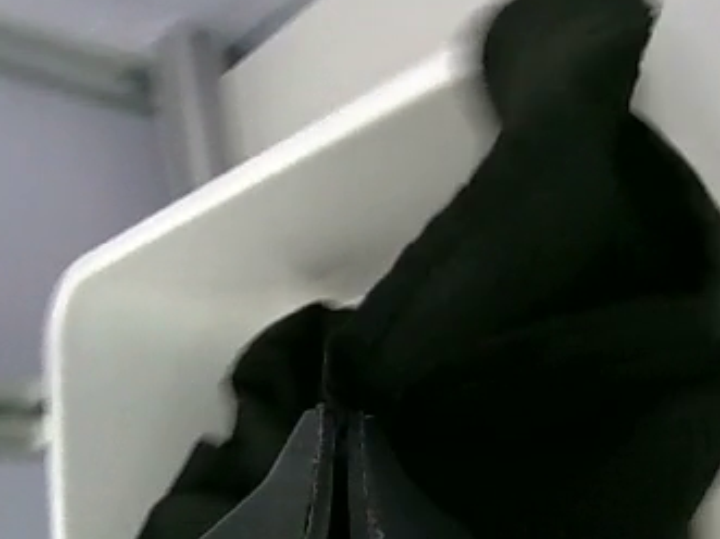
From the viewpoint of this photo, the point at (166, 90) is 65.5 cm away.
In this image, the depth of the point at (214, 287) is roughly 47.1 cm.
Out of the point at (577, 198) and the point at (203, 416), closest to the camera is the point at (577, 198).
As the crow flies, the point at (203, 416) to the point at (166, 90) is 27.8 cm.
